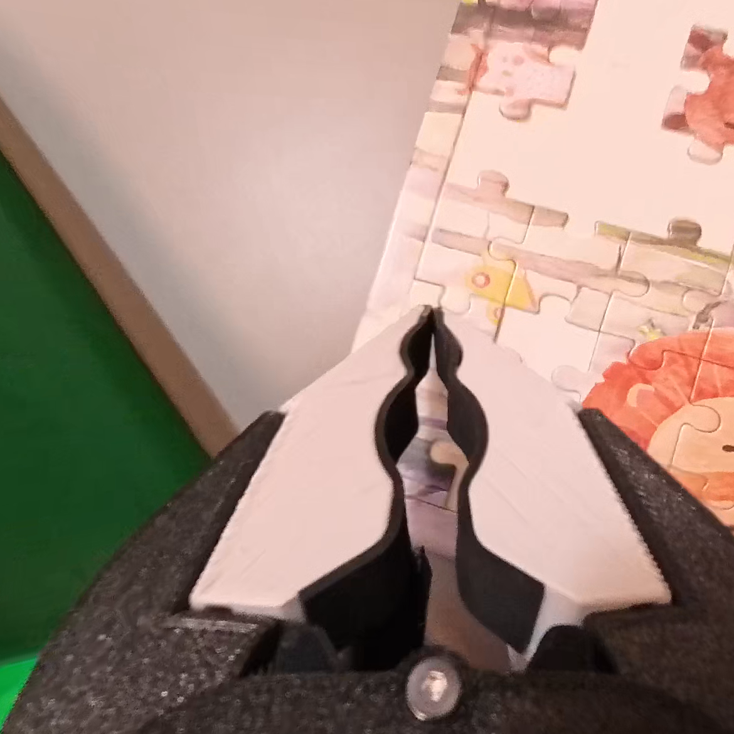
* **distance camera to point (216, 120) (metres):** 0.19
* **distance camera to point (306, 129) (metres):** 0.18
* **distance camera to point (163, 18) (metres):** 0.20
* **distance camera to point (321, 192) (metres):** 0.18
